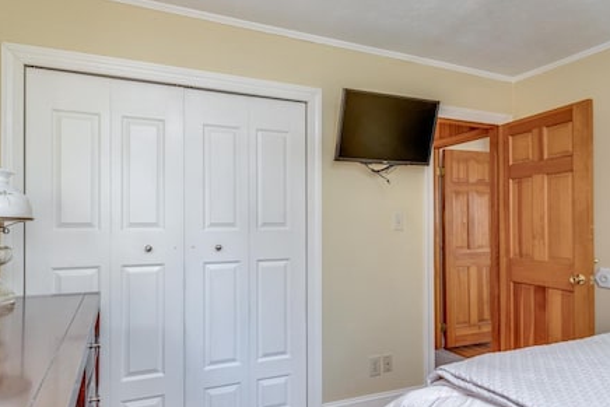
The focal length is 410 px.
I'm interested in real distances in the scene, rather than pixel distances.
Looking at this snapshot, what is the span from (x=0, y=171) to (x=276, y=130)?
4.62 ft

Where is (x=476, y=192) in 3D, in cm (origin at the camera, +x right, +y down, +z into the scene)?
(171, -10, 416)

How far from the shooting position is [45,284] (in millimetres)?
1856

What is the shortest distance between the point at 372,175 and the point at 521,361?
149 centimetres

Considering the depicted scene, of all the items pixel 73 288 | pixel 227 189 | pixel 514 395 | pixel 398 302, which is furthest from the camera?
pixel 398 302

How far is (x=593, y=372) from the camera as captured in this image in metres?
1.27

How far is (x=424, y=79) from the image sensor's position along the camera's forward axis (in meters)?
2.86

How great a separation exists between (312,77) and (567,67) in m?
1.74

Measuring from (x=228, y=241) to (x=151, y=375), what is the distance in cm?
81

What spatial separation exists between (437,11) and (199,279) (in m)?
1.90

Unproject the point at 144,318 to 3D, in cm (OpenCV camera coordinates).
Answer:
(-83, 60, 204)

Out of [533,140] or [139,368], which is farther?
[533,140]

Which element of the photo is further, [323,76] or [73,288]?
[323,76]

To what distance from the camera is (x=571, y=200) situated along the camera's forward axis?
2.50 metres

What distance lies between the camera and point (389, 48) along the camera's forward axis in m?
2.66

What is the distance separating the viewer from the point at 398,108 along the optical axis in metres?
2.59

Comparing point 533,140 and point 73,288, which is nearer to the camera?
point 73,288

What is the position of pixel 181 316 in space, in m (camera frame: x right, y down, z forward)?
(-0.67, 0.61, 2.11)

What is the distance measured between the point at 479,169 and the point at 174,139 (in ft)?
10.5

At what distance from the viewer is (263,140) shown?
2359 mm

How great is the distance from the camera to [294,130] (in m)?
2.45

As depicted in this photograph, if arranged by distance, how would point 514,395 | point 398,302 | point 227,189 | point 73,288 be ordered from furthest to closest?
point 398,302 > point 227,189 > point 73,288 > point 514,395

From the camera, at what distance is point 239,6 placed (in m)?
2.14
